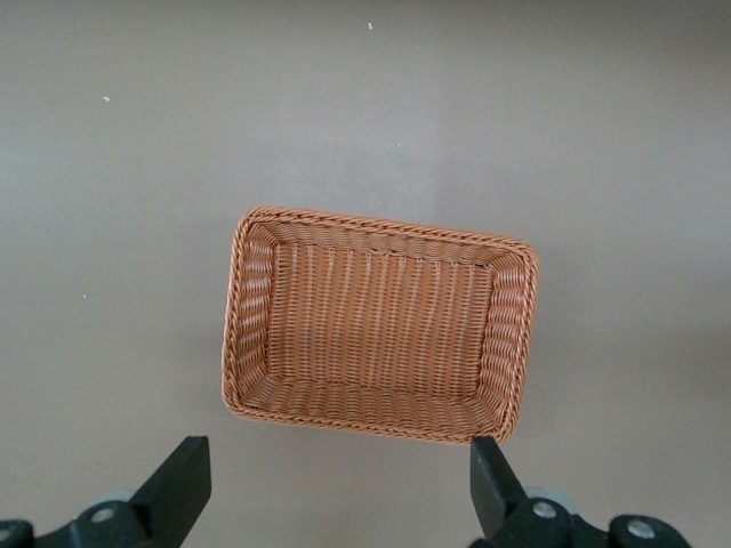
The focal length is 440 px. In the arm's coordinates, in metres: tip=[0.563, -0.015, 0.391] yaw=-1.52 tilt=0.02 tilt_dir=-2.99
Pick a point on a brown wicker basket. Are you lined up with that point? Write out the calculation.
Brown wicker basket: at (377, 325)
Spot straight below the gripper: (360, 294)
Gap right in the picture ~ 0.021 m
Gap up in the picture ~ -0.041 m
Picture right, in the arm's axes = (cos(yaw), sin(yaw)) = (cos(-1.52), sin(-1.52)) = (0.051, -0.999)
Picture up, in the arm's axes = (-sin(yaw), cos(yaw)) = (0.999, 0.051)
Move = gap right * picture right + gap up * picture up = 0.021 * (0.051, -0.999) + (-0.041) * (0.999, 0.051) = (-0.040, -0.023) m
Goal = tip + move = (0.563, -0.015) + (-0.040, -0.023) = (0.523, -0.038) m
Length of the move = sqrt((-0.040)**2 + (-0.023)**2) = 0.046 m
Lined up (within 0.02 m)? 0.046 >= 0.02, so no
